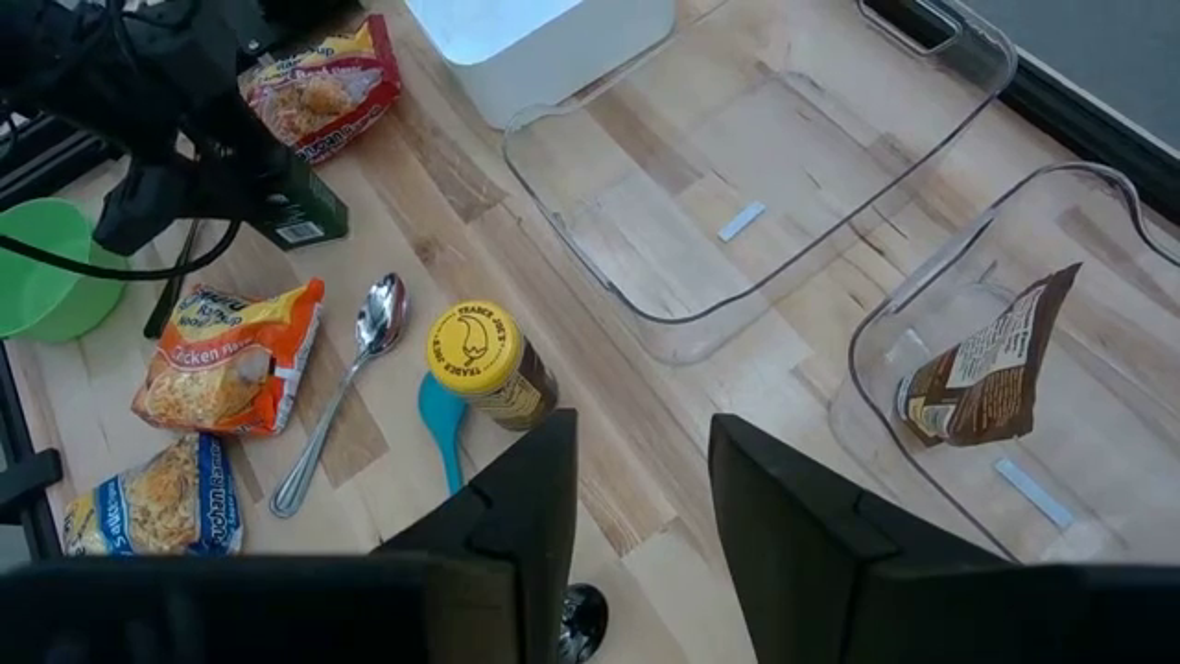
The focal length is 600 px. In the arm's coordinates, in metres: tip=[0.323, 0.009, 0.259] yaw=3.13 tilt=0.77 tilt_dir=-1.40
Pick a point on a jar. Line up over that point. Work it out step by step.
Jar: pixel (485, 362)
Going straight down, the gripper lands at: (688, 539)
Offset right in the image ≈ -0.093 m
Offset up in the image ≈ 0.077 m
Image right, in the arm's axes = (cos(yaw), sin(yaw)) = (cos(3.13), sin(3.13)) = (-1.000, 0.012)
Image up, in the arm's axes = (-sin(yaw), cos(yaw)) = (-0.012, -1.000)
Move = offset right · image right + offset up · image up = -0.093 · (-1.000, 0.012) + 0.077 · (-0.012, -1.000) = (0.092, -0.078) m
Goal = tip + move = (0.323, 0.009) + (0.092, -0.078) = (0.415, -0.069) m
Length of the move = √(0.092² + (-0.078)²) = 0.121 m
Lined up to begin with (within 0.02 m)? 0.121 ≥ 0.02, so no
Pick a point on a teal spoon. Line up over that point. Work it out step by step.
Teal spoon: pixel (439, 406)
Going straight down, the gripper lands at: (688, 539)
Offset right in the image ≈ -0.158 m
Offset up in the image ≈ 0.083 m
Image right, in the arm's axes = (cos(yaw), sin(yaw)) = (cos(3.13), sin(3.13)) = (-1.000, 0.012)
Image up, in the arm's axes = (-sin(yaw), cos(yaw)) = (-0.012, -1.000)
Move = offset right · image right + offset up · image up = -0.158 · (-1.000, 0.012) + 0.083 · (-0.012, -1.000) = (0.157, -0.085) m
Goal = tip + move = (0.323, 0.009) + (0.157, -0.085) = (0.480, -0.076) m
Length of the move = √(0.157² + (-0.085)²) = 0.179 m
Lined up to begin with (within 0.02 m)? 0.179 ≥ 0.02, so no
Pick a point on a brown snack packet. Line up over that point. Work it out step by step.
Brown snack packet: pixel (968, 395)
Going straight down, the gripper lands at: (688, 539)
Offset right in the image ≈ 0.141 m
Offset up in the image ≈ 0.061 m
Image right, in the arm's axes = (cos(yaw), sin(yaw)) = (cos(3.13), sin(3.13)) = (-1.000, 0.012)
Image up, in the arm's axes = (-sin(yaw), cos(yaw)) = (-0.012, -1.000)
Move = offset right · image right + offset up · image up = 0.141 · (-1.000, 0.012) + 0.061 · (-0.012, -1.000) = (-0.142, -0.059) m
Goal = tip + move = (0.323, 0.009) + (-0.142, -0.059) = (0.181, -0.050) m
Length of the move = √((-0.142)² + (-0.059)²) = 0.154 m
Lined up to begin with (within 0.02 m)? 0.154 ≥ 0.02, so no
